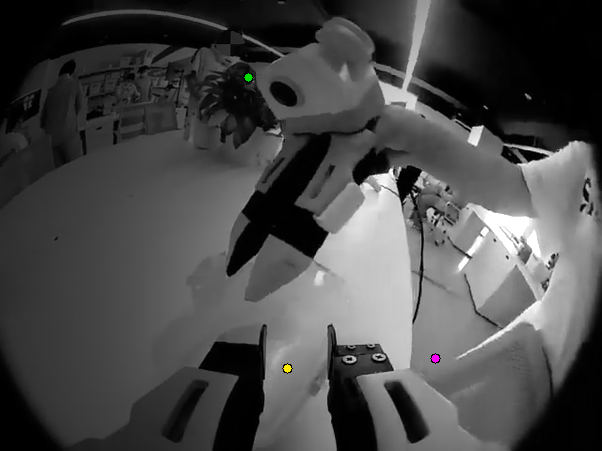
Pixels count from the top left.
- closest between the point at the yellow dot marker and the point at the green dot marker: point at the yellow dot marker
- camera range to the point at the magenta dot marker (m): 1.016
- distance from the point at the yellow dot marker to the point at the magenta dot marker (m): 1.591
